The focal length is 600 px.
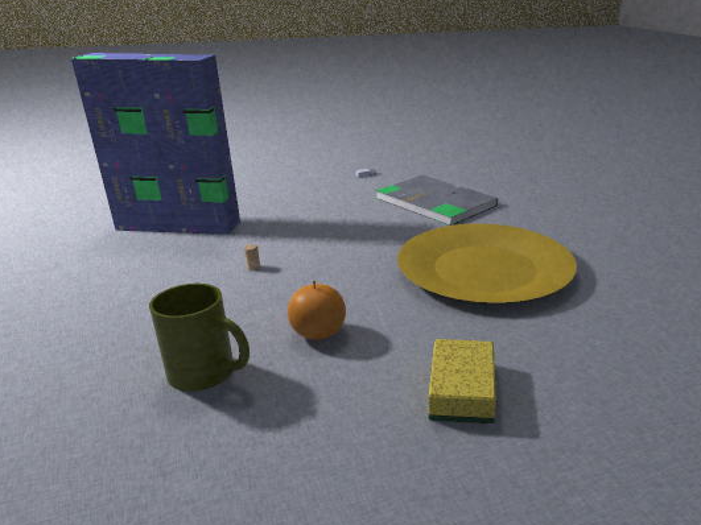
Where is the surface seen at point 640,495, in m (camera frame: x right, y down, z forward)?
(0.239, 0.193, 0.464)

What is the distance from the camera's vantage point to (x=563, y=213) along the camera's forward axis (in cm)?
101.3

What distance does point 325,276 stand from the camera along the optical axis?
0.846m

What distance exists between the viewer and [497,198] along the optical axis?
104.7 centimetres

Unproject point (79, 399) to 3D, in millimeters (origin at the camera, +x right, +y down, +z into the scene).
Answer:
(-268, 138, 635)

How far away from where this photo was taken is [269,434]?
56.6 centimetres

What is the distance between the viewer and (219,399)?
619 millimetres

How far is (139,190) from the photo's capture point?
0.988 m

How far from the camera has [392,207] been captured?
1.070 metres

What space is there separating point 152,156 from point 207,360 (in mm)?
450

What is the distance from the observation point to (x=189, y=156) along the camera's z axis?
945 mm

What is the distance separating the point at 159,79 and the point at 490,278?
0.549m

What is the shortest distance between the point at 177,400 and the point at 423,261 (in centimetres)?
38.4

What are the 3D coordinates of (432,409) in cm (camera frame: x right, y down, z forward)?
(7.8, 14.0, 55.8)

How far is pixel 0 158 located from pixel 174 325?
3.483ft

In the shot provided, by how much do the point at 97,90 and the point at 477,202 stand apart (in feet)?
2.007

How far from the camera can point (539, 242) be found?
34.54 inches
